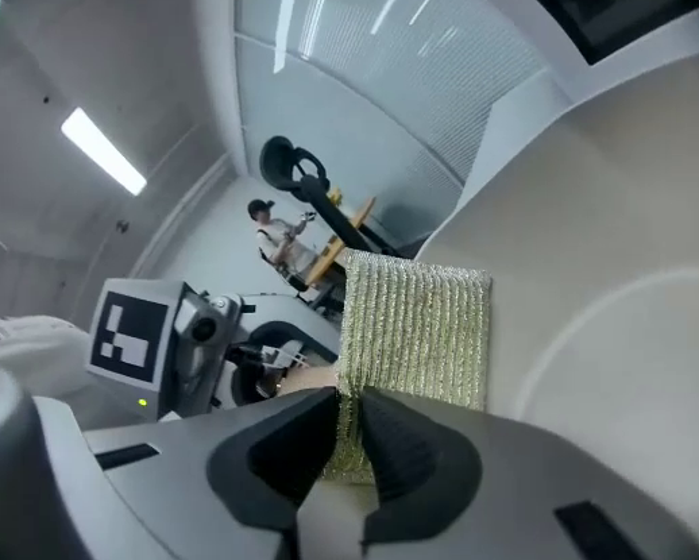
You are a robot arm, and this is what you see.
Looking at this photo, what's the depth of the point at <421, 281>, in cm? 11.8 cm
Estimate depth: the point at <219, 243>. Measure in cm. 277.6 cm
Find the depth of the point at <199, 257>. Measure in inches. 106.5 in
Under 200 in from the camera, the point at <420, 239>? yes
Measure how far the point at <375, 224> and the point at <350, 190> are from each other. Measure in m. 0.522 m
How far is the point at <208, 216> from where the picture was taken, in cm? 272.9 cm
